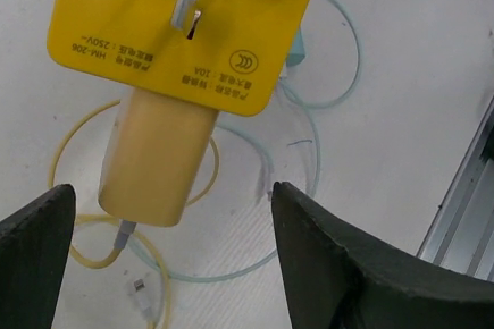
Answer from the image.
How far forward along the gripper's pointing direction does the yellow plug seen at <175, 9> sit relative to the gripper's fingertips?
12 mm.

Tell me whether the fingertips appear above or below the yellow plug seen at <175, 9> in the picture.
Below.

